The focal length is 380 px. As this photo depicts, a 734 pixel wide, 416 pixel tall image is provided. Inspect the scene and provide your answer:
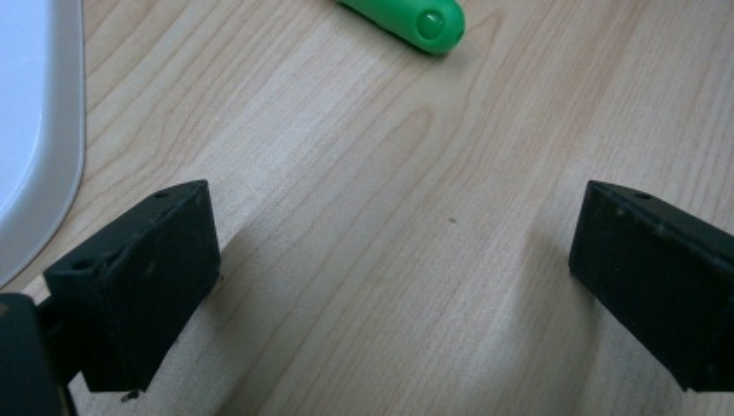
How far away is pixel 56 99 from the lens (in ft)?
0.350

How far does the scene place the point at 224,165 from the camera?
107mm

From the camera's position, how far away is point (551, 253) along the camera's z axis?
97 mm

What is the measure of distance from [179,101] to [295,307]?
74mm

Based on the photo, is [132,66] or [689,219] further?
[132,66]

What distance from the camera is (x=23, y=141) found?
9.7cm

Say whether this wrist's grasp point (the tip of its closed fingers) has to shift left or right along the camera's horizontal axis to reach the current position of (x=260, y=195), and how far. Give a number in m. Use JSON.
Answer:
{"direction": "left", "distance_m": 0.039}

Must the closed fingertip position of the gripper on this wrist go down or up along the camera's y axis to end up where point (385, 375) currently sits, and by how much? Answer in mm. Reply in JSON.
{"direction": "down", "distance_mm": 36}

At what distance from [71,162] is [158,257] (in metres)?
0.066

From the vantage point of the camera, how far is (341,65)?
0.397 feet

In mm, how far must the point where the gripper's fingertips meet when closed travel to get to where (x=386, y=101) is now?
35

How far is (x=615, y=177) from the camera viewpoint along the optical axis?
0.106m

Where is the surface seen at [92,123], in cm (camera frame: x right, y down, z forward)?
(-8.3, -2.5, 11.2)

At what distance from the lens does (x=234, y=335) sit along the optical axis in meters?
0.089

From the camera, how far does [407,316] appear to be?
0.299ft

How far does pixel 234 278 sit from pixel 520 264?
0.073 m

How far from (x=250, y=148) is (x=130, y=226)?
5.2 cm

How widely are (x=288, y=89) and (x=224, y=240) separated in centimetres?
5.1

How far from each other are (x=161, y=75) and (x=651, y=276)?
13.9 centimetres

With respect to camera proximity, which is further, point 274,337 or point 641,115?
point 641,115

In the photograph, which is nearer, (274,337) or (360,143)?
(274,337)

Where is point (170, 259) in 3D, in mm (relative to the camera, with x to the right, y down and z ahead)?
(-35, 9, 66)

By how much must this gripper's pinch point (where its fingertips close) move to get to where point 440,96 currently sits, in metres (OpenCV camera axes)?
(0.013, -0.037, 0.005)

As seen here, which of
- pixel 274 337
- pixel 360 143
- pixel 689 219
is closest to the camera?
pixel 689 219

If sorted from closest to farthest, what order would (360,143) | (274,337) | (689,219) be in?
(689,219)
(274,337)
(360,143)

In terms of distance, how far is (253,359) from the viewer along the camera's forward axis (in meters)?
0.087

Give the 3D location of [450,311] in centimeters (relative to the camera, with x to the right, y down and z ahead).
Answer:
(2.0, 2.5, 9.2)
